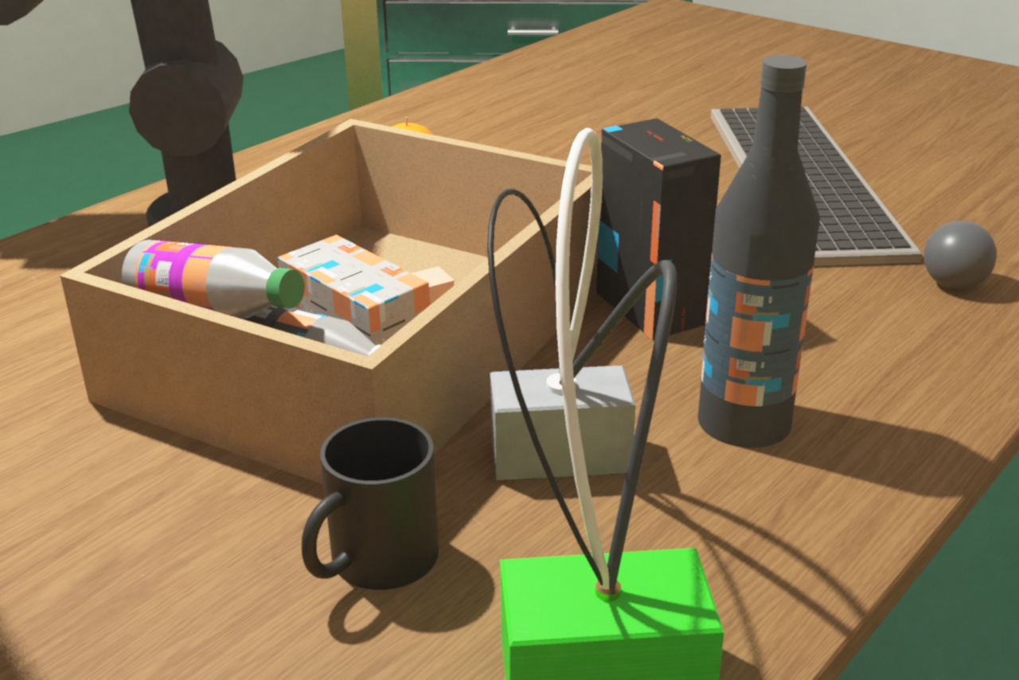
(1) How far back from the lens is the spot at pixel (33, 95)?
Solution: 159.1 inches
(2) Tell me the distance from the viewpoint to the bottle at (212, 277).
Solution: 36.1 inches
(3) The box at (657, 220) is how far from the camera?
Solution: 40.5 inches
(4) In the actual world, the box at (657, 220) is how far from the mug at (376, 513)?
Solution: 15.7 inches
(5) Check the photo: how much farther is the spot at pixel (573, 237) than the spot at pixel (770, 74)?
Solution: 10.5 inches
